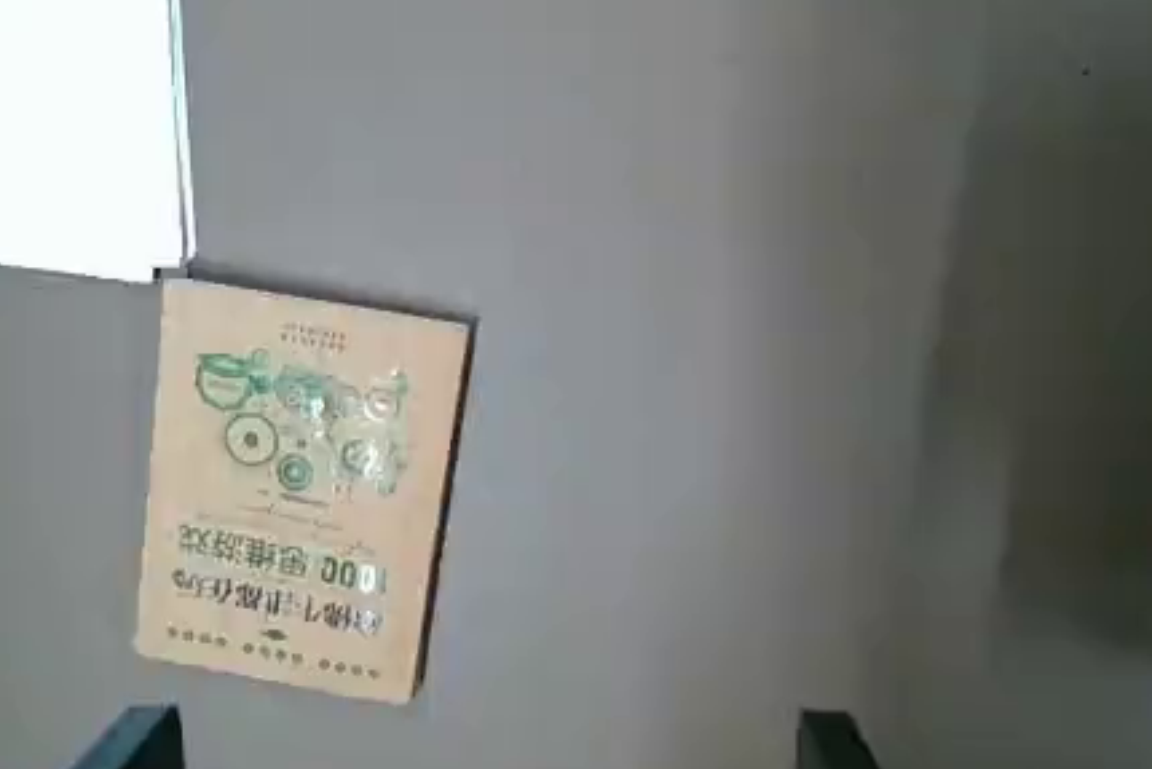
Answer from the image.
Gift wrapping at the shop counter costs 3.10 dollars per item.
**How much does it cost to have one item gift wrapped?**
3.10 dollars

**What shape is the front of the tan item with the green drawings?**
It is rectangular.

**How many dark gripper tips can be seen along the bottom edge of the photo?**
two

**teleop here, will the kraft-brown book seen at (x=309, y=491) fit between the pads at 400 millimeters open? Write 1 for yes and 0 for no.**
1

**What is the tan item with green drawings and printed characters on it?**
a book

